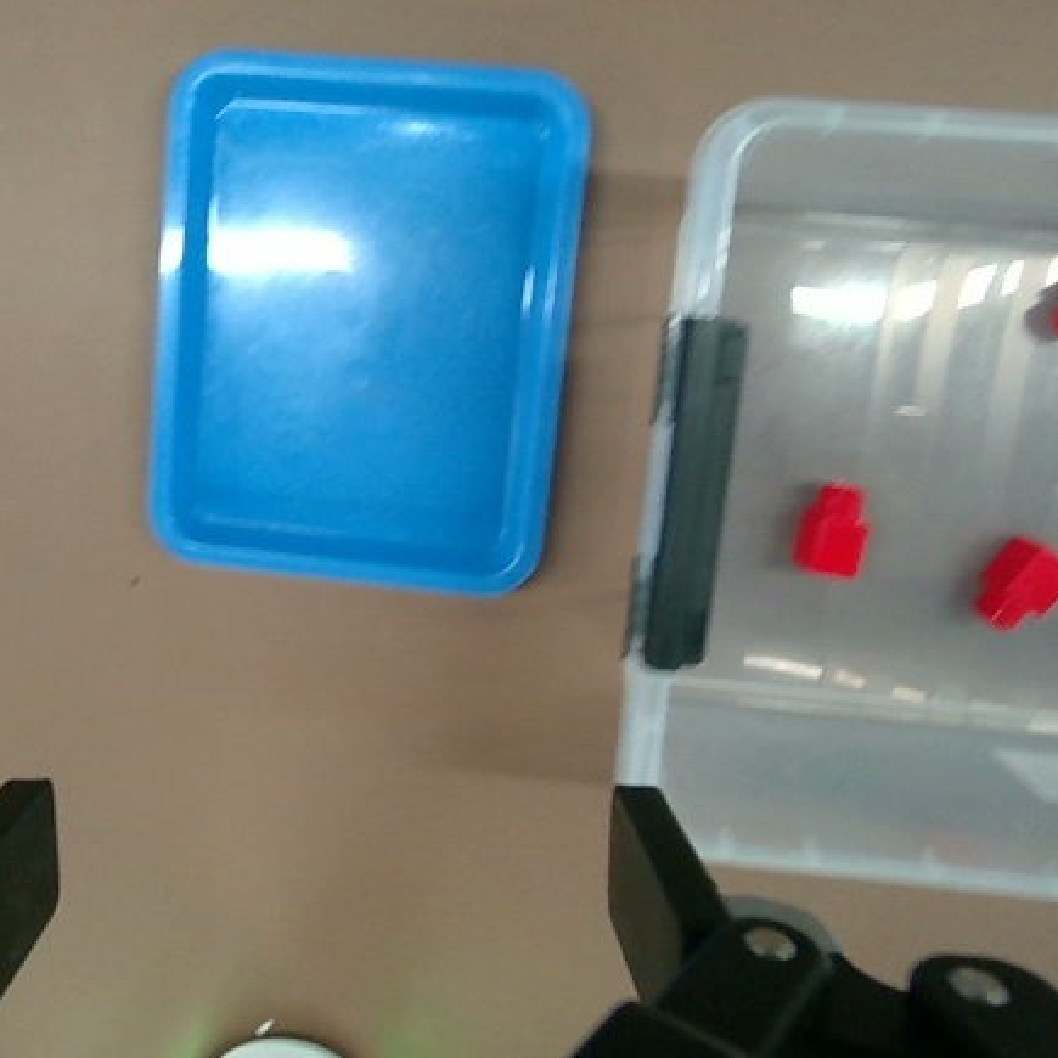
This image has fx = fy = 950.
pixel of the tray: (373, 353)
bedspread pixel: Not in view.
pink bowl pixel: No pink bowl visible.
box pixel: (750, 718)
